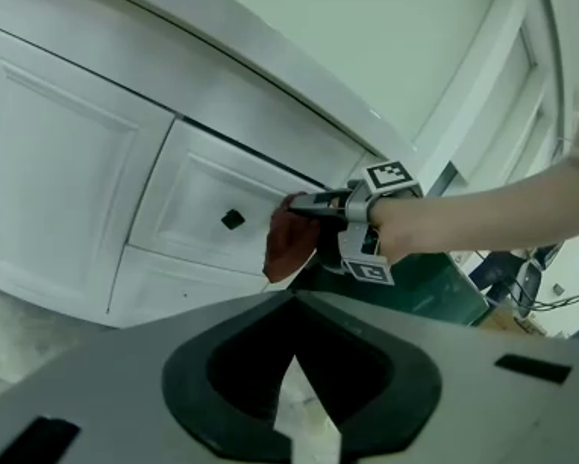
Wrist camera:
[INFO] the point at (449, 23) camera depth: 0.775 m
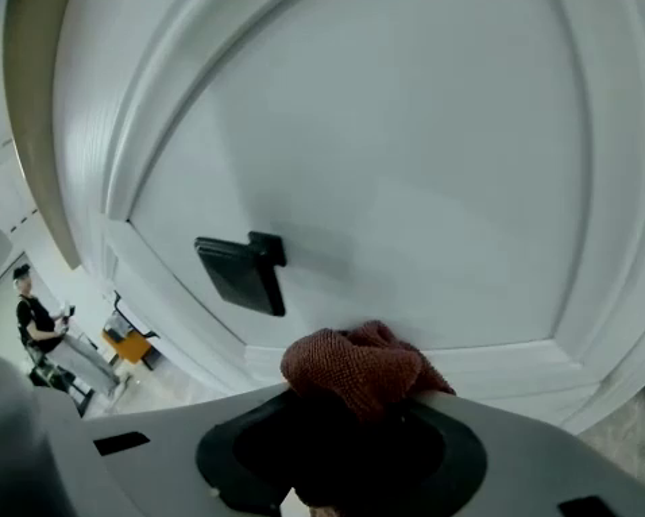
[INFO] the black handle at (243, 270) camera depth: 0.064 m
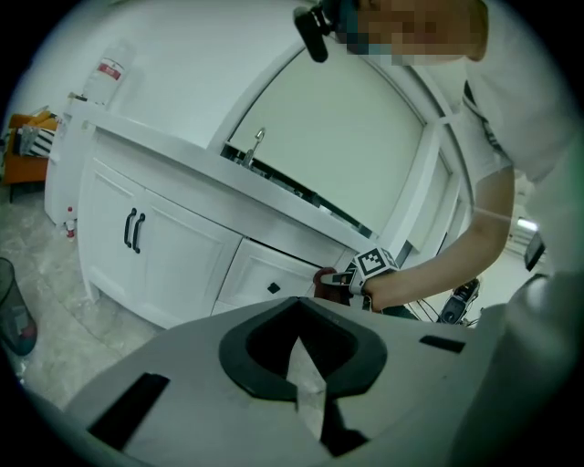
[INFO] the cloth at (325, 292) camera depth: 0.365 m
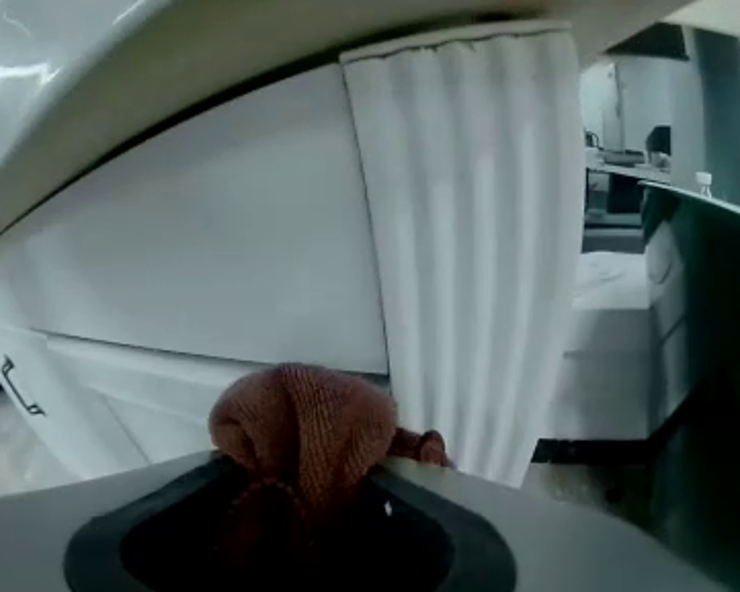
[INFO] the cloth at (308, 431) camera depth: 0.085 m
